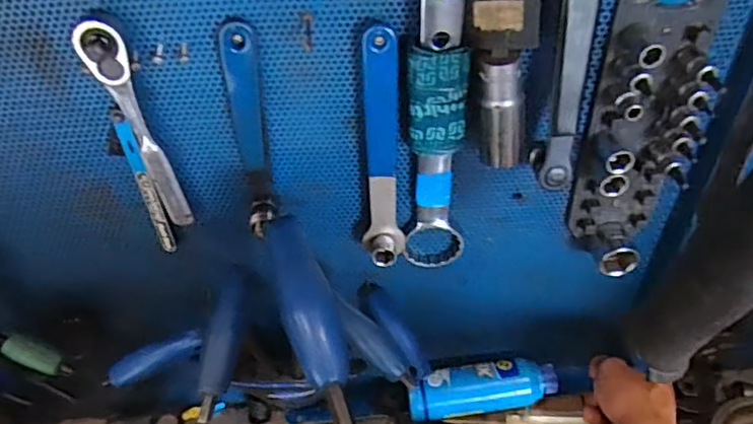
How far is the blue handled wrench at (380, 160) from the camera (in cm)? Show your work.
Edges: (384, 24), (384, 267)
True span parallel to the image plane: about 17.3 cm
Span in pixels = 267 - 24 = 243 px
Focal length: about 620 px
Depth = focal length * true span / span in pixels = 620 * 17.3 / 243 = 44.1 cm
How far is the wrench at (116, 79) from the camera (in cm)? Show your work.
Edges: (80, 21), (194, 221)
True span parallel to the image plane: about 15.9 cm
Span in pixels = sqrt((194 - 80)^2 + (221 - 21)^2) = 230 px
Depth = focal length * true span / span in pixels = 620 * 15.9 / 230 = 42.9 cm
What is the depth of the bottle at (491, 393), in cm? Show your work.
Edges: (408, 400), (556, 377)
True span parallel to the image plane: about 15.3 cm
Span in pixels = sqrt((556 - 408)^2 + (400 - 377)^2) = 150 px
Depth = focal length * true span / span in pixels = 620 * 15.3 / 150 = 63.2 cm
